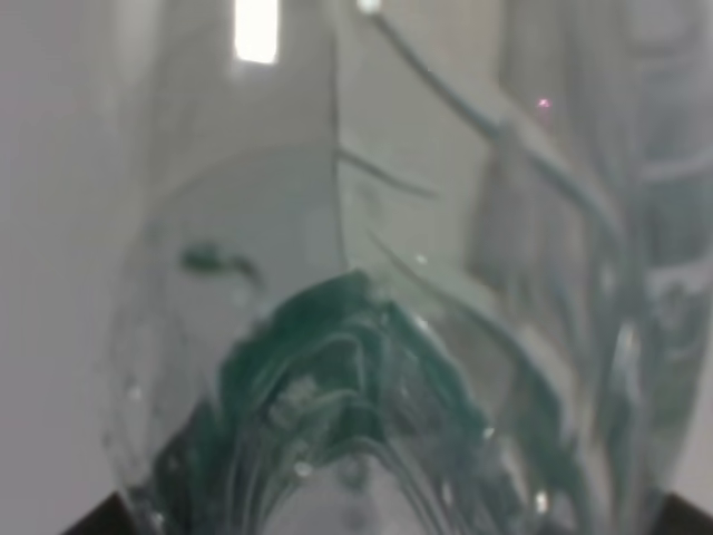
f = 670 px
The range from the camera to the spot at [77, 304] is 9 inches.
